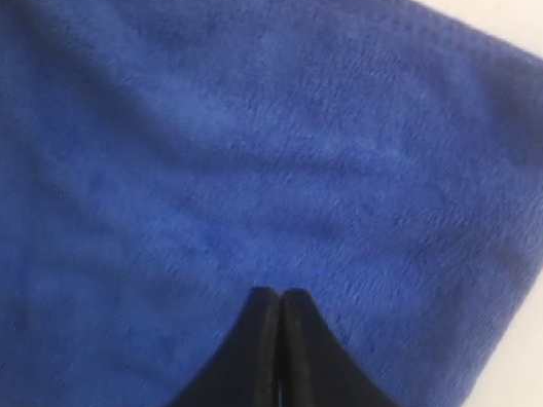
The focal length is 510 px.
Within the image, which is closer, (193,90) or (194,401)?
(194,401)

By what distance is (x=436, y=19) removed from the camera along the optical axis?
18.7 centimetres

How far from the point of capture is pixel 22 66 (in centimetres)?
21.1

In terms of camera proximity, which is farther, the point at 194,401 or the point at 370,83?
the point at 370,83

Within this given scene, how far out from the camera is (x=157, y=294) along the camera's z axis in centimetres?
20.8

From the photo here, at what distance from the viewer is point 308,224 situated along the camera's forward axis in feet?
0.66

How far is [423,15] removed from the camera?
18.8 centimetres

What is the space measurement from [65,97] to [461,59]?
158mm

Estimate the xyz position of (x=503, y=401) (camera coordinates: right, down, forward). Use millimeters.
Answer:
(90, 77, 199)

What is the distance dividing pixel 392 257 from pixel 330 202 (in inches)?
1.27

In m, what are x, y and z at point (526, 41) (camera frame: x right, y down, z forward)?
(0.095, -0.061, 0.189)

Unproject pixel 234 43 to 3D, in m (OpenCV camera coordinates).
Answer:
(-0.014, -0.063, 0.201)

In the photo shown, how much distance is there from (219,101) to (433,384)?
13.9 centimetres

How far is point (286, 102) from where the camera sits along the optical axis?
0.651ft

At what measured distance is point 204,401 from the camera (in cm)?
7.3

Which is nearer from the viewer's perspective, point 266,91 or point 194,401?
point 194,401

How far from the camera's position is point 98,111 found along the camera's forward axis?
0.21m

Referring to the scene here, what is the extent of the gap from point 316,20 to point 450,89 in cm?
5.8

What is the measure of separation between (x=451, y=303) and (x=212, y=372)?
5.54 inches

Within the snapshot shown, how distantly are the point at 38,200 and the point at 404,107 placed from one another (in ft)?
0.50

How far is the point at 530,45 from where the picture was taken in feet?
0.62
